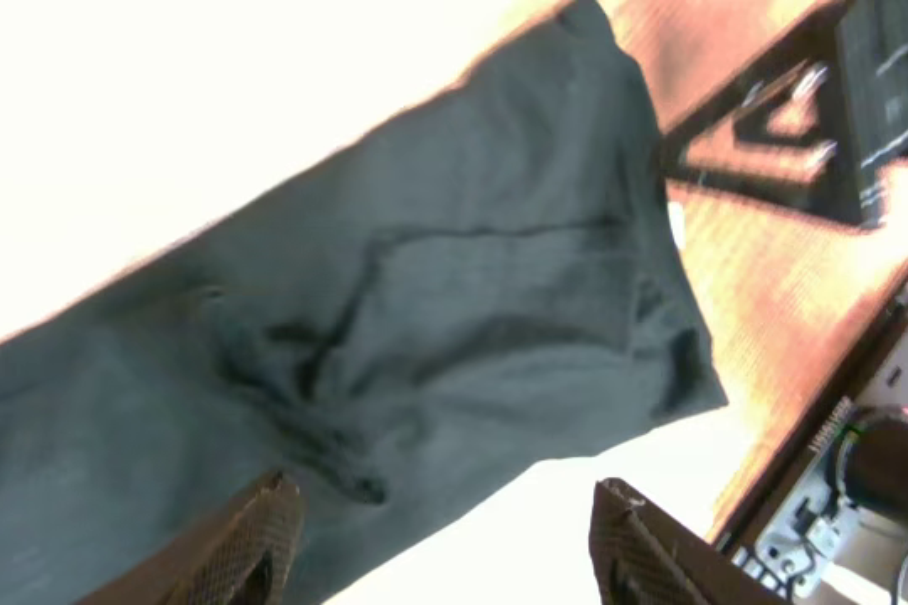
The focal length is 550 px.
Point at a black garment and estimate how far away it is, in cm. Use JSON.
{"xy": [422, 328], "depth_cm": 28.0}
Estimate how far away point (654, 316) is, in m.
0.317
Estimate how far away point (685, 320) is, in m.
0.323
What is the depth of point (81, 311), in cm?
23.3
